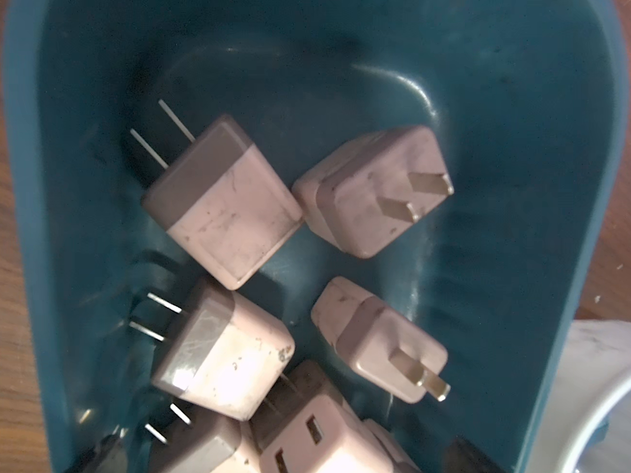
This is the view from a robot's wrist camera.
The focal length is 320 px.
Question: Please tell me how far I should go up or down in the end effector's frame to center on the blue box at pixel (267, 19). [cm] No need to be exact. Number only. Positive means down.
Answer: -10

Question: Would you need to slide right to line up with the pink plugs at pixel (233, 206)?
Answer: No

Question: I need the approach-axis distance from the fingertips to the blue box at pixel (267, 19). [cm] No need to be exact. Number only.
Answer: 7

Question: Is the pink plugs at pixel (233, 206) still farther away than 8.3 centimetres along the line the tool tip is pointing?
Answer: No

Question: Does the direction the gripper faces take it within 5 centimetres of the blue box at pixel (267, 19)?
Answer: No

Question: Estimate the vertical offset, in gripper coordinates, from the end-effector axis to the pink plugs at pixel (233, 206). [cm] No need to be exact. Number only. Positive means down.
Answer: -5

